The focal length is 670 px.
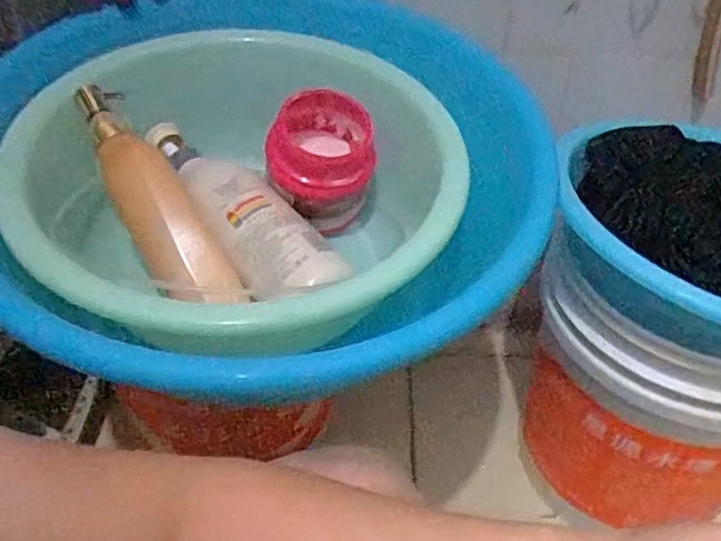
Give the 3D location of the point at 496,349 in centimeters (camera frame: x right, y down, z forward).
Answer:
(21.3, 12.3, 105.0)

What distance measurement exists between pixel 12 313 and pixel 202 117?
0.347 m

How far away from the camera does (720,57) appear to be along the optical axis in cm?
78.1

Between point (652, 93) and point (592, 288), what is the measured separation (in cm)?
37.7

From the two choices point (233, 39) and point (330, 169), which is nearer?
point (330, 169)

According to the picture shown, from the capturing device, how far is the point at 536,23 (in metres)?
0.755

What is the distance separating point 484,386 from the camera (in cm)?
106.3

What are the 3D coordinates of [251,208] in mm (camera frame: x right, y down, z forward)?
(-91, -51, 557)

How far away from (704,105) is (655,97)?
60 millimetres

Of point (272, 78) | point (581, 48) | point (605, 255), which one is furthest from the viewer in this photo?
point (581, 48)

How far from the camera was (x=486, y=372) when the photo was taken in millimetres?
1061

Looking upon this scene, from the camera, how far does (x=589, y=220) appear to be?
523mm

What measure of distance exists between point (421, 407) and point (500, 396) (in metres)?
0.130

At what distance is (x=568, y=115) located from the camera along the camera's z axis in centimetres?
83.7

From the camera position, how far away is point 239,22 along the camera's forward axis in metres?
0.644

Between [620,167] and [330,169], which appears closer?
[330,169]

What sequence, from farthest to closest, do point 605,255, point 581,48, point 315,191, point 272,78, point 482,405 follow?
point 482,405 > point 581,48 > point 272,78 > point 315,191 > point 605,255

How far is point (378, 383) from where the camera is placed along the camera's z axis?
1.098 metres

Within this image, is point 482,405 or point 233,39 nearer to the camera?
point 233,39

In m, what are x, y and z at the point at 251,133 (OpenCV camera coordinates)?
(-0.120, -0.150, 0.734)

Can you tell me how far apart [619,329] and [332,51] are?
360 millimetres

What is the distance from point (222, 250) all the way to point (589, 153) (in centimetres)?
38.3

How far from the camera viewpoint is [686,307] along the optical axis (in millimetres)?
524
